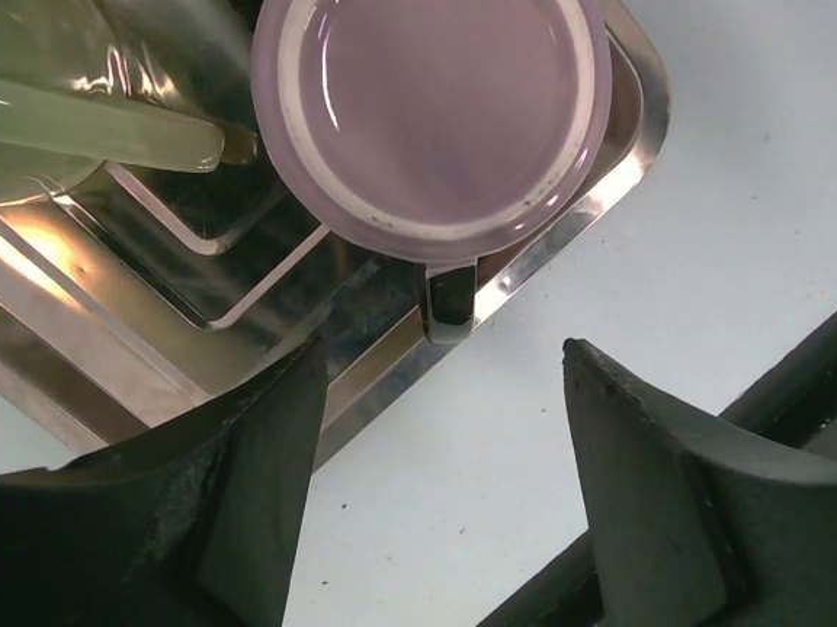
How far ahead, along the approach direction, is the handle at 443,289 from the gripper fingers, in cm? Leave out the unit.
1.6
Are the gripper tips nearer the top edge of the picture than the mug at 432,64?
no
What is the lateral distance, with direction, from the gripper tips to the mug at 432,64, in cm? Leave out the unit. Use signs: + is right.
-0.2
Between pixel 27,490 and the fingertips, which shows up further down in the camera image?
pixel 27,490
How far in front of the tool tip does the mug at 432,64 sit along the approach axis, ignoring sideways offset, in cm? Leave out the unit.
3.6
